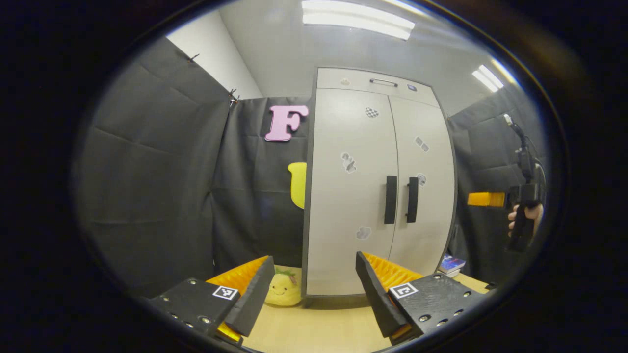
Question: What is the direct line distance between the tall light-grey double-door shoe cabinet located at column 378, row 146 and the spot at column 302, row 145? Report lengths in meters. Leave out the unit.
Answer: 0.701

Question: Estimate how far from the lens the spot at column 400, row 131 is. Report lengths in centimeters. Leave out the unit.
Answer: 45.5

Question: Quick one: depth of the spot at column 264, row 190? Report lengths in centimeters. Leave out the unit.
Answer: 100.7

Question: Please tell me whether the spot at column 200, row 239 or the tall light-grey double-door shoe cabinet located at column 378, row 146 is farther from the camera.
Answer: spot at column 200, row 239

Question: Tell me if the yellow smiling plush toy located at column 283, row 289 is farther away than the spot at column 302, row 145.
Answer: No

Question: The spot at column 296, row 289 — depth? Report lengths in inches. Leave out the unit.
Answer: 19.2

